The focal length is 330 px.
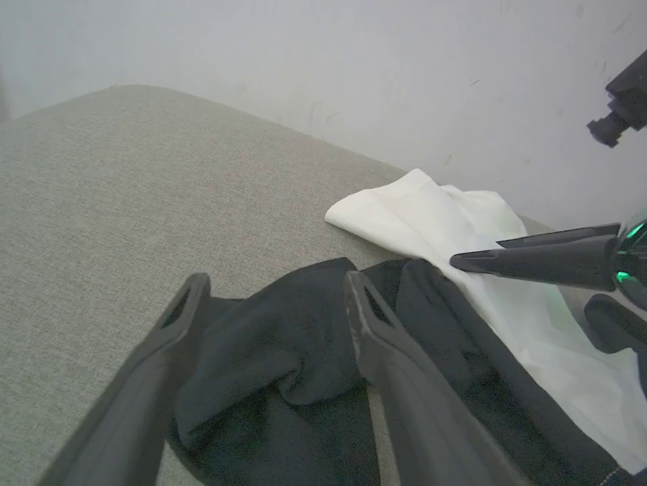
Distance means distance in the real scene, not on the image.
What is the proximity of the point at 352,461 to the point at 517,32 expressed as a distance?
1.995ft

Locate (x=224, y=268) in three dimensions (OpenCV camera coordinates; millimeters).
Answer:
(-68, 17, 221)

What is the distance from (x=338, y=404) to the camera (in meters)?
0.18

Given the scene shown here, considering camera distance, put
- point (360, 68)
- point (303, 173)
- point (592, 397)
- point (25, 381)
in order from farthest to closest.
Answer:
1. point (360, 68)
2. point (303, 173)
3. point (592, 397)
4. point (25, 381)

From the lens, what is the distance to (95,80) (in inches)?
25.46

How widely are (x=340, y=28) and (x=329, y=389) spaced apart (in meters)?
0.56

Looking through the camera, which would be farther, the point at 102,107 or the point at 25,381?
the point at 102,107

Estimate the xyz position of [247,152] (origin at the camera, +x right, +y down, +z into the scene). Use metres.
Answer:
(-0.085, -0.101, 0.362)

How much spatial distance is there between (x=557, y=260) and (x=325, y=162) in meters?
0.27

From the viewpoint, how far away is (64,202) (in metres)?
0.22

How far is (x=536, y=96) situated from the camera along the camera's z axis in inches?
21.67

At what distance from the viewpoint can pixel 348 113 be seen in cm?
61.1

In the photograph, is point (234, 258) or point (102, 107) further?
point (102, 107)

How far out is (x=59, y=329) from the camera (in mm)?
165

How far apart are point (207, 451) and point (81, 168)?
0.25 meters

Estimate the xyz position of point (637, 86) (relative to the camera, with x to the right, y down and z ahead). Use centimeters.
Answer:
(15.2, -7.6, 16.6)

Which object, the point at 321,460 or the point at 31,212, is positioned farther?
the point at 31,212

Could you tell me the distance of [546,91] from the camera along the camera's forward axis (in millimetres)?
544

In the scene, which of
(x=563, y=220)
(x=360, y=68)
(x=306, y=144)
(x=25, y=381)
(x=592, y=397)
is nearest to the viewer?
(x=25, y=381)

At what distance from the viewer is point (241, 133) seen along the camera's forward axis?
402mm

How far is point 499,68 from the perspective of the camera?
535mm

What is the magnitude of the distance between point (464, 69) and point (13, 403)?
65.4cm

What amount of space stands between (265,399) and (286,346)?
0.03m
